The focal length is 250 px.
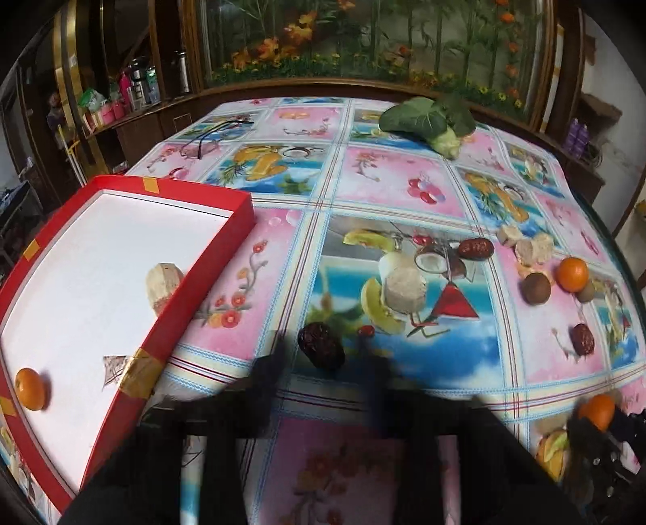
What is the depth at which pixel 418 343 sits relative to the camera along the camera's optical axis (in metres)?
0.128

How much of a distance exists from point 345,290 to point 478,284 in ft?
0.319

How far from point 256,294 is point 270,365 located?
0.227 ft

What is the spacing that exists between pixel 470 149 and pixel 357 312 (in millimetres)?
364

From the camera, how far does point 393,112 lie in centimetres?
29.3

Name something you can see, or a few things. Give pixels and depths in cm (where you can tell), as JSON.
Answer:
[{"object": "tangerine", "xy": [30, 389]}, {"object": "dark red date", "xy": [321, 351], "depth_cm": 11.3}, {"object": "pale fruit chunk", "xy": [162, 281], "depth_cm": 12.1}, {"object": "red tray", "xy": [210, 279], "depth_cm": 14.7}]

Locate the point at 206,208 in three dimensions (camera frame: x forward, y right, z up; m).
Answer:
(0.185, -0.093, 0.053)

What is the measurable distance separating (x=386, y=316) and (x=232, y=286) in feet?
0.318

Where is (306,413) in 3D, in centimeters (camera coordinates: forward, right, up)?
(10.6, -0.7, -6.7)

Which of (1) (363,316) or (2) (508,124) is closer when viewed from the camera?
(1) (363,316)

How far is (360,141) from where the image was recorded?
303 mm

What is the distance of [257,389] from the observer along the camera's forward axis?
0.238ft

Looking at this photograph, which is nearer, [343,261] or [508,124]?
[343,261]

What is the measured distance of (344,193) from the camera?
8.53 inches

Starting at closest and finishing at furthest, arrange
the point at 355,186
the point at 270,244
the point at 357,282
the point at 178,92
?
the point at 357,282
the point at 270,244
the point at 355,186
the point at 178,92

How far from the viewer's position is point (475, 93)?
2.607 ft

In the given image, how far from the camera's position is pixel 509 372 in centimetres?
11.0

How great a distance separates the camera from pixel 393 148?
292 millimetres
